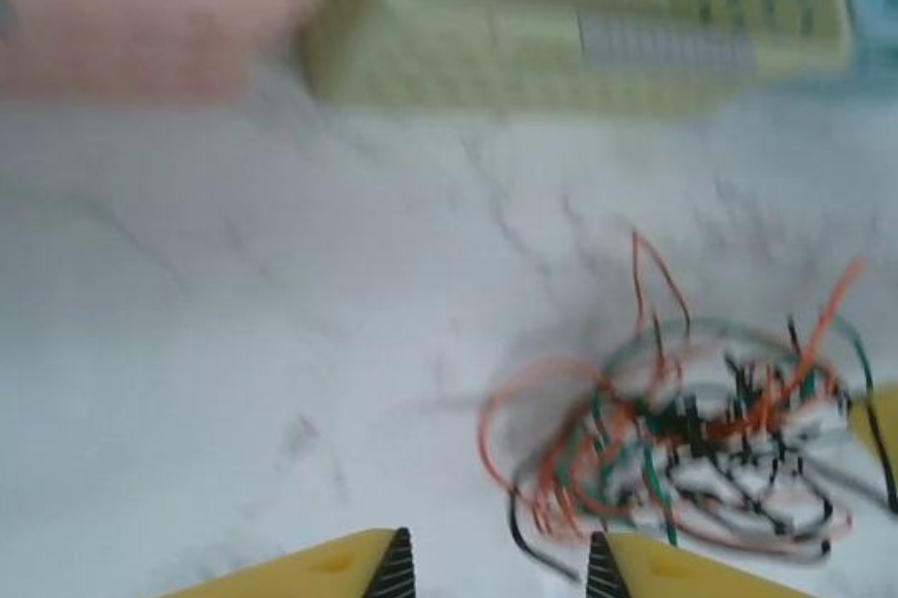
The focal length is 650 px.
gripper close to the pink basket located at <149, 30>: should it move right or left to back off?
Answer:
right
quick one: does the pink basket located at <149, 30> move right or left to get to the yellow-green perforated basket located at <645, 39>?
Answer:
right
